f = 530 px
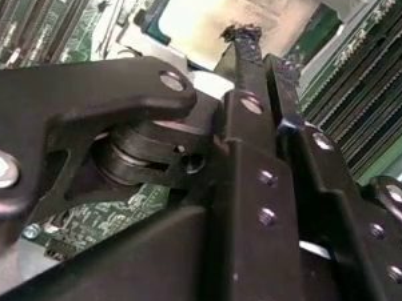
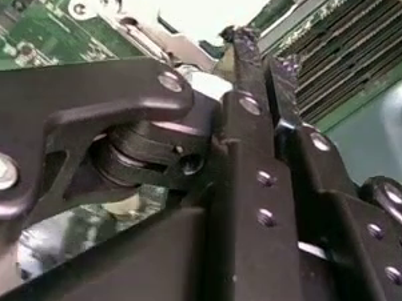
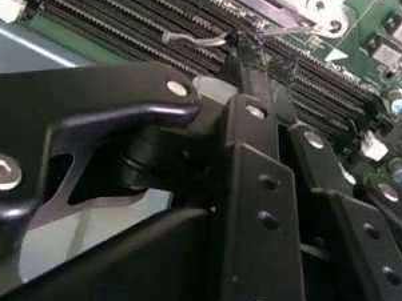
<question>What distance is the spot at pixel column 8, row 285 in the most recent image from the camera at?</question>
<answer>Roughly 7.1 cm.</answer>
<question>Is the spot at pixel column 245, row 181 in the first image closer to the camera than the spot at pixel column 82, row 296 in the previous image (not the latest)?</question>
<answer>Nope.</answer>
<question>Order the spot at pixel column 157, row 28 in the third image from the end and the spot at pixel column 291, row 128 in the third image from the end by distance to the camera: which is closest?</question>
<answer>The spot at pixel column 291, row 128 in the third image from the end.</answer>
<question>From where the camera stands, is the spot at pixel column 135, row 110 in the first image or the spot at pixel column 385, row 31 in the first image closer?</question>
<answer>The spot at pixel column 135, row 110 in the first image.</answer>
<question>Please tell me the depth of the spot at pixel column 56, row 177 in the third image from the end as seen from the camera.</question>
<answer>Roughly 9.6 cm.</answer>
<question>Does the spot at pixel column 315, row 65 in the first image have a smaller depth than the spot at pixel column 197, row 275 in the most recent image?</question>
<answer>Nope.</answer>
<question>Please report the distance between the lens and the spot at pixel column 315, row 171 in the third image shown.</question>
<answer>Roughly 11.0 cm.</answer>
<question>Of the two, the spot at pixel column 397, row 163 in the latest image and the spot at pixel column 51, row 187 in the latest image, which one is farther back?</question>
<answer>The spot at pixel column 397, row 163 in the latest image.</answer>
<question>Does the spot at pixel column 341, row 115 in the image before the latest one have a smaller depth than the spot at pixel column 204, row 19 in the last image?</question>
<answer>Nope.</answer>
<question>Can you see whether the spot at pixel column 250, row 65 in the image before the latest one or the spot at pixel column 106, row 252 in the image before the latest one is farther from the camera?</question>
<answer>The spot at pixel column 250, row 65 in the image before the latest one.</answer>
